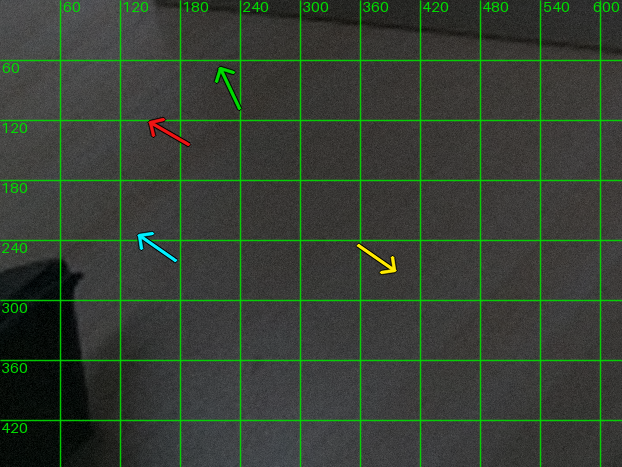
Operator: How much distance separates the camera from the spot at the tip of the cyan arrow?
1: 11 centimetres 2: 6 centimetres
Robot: 1: 11 centimetres
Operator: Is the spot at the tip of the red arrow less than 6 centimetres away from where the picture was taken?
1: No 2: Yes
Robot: 1: No
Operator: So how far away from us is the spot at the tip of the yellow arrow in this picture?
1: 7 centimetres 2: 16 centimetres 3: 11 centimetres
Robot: 3: 11 centimetres
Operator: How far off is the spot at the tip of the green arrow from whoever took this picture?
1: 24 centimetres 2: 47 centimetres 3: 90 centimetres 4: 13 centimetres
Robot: 4: 13 centimetres
